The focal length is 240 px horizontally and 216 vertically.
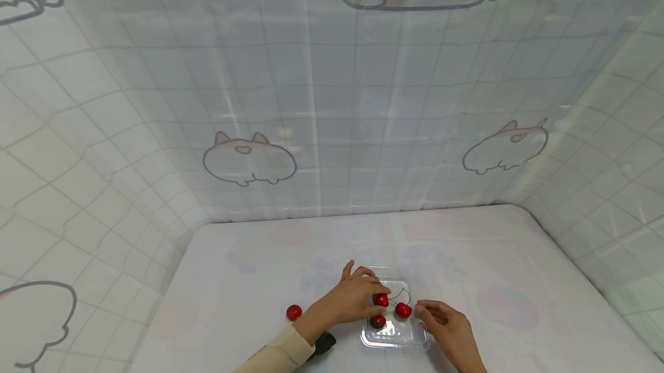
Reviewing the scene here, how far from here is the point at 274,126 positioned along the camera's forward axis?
486 mm

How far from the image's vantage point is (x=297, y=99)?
0.447m

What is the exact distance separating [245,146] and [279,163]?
0.082 m

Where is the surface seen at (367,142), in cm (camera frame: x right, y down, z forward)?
(5.7, -10.7, 52.6)

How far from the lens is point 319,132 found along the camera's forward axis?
1.663 ft

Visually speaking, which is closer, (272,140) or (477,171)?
(272,140)

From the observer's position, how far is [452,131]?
0.519 metres

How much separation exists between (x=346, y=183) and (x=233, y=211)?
34.6cm

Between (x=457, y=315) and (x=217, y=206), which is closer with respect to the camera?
(x=457, y=315)

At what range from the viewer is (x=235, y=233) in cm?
71.0

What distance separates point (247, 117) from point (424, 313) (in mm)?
542

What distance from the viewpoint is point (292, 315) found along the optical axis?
51.1 centimetres

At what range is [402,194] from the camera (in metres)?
0.690

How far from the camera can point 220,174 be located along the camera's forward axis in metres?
0.579

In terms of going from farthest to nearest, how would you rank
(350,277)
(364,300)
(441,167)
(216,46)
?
(441,167) > (350,277) > (364,300) > (216,46)

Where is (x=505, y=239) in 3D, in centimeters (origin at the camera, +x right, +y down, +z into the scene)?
(44.5, 15.8, 65.1)

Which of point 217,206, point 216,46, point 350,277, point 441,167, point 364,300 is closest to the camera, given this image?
point 216,46

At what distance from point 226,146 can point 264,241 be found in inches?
12.52

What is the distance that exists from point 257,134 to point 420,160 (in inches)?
14.86

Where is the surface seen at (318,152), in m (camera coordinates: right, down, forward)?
(-0.050, -0.085, 0.546)

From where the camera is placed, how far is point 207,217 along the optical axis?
719 millimetres

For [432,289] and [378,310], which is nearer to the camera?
[378,310]

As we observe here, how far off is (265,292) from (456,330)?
0.404 m
